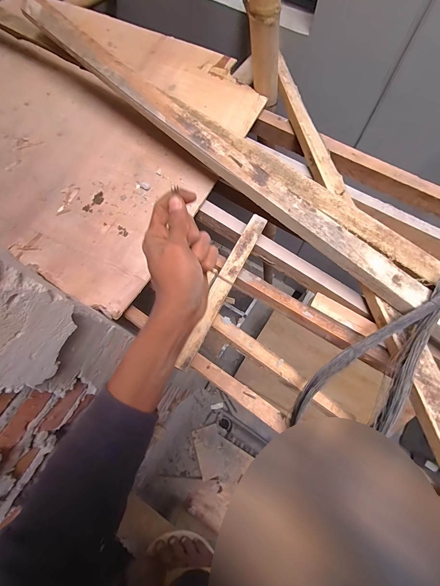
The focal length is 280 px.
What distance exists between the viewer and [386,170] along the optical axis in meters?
0.723

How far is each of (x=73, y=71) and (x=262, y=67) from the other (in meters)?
0.538

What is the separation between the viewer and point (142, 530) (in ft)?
1.537

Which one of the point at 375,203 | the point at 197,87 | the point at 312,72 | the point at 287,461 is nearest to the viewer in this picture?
the point at 375,203

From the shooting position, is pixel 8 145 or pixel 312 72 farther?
pixel 312 72

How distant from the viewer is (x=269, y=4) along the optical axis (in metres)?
0.607

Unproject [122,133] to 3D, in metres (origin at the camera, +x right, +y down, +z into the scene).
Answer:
(-0.254, -0.417, 0.725)

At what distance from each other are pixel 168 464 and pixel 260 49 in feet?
6.733

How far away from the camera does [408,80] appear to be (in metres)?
0.914

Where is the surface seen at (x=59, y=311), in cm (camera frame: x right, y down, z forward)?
(-16.7, 1.9, 28.9)

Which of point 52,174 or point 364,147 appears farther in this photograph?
point 364,147

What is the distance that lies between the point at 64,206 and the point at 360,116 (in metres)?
1.097

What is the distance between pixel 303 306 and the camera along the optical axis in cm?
60.1

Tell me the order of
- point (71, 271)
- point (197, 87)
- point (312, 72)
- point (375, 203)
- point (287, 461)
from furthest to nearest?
point (287, 461)
point (312, 72)
point (197, 87)
point (375, 203)
point (71, 271)

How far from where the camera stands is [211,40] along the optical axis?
3.892 feet

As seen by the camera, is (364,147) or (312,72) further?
(364,147)

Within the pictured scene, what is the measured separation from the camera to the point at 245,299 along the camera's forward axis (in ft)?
8.160

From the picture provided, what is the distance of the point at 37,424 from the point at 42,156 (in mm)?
663

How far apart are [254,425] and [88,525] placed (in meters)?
1.859

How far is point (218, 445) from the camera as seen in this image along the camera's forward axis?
1.818 m

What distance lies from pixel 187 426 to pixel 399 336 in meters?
1.584

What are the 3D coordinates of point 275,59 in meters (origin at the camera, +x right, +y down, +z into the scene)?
(0.143, -0.601, 0.716)

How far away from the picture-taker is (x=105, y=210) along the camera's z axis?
669 millimetres
